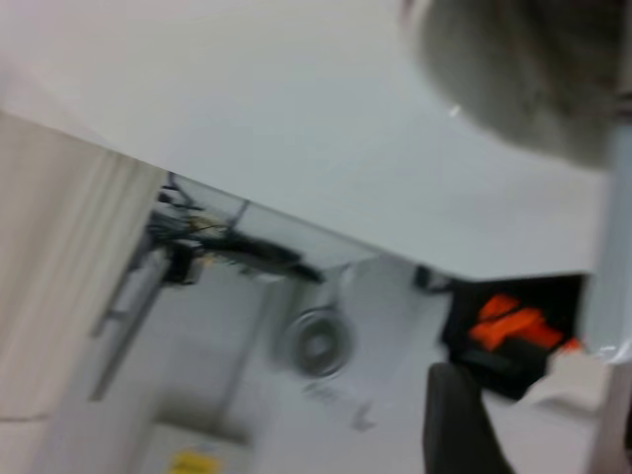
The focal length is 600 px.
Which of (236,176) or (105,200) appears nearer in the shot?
(236,176)

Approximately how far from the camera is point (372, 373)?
3045mm

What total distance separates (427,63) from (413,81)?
35mm

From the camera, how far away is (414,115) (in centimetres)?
34.1

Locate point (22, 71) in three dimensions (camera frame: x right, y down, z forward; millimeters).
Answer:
(-225, -133, 472)

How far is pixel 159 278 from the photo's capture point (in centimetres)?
165.1

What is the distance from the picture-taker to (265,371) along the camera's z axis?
3.130 metres

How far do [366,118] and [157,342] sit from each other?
2.879 meters

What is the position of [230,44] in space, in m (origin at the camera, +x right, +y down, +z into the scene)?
(-0.042, -0.103, 0.316)

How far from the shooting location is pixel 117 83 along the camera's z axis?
0.432 m

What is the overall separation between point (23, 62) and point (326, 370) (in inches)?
85.24

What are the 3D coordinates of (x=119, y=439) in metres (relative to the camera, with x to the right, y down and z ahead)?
(-0.938, 0.971, 2.972)

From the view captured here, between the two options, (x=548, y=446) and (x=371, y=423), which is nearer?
(x=548, y=446)

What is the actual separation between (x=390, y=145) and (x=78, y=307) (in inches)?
18.14

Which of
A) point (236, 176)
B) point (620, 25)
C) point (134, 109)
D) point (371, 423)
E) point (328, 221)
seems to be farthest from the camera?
point (371, 423)

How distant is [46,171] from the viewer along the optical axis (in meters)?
0.648

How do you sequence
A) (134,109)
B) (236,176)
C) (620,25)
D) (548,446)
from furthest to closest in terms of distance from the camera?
(548,446)
(236,176)
(134,109)
(620,25)

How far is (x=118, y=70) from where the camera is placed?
40.4 centimetres

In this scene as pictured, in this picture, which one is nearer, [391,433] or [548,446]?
[548,446]

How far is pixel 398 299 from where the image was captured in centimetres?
308.8

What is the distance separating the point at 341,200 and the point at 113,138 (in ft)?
0.785

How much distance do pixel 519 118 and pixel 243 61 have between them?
14.9cm

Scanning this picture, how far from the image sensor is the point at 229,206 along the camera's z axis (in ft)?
3.793
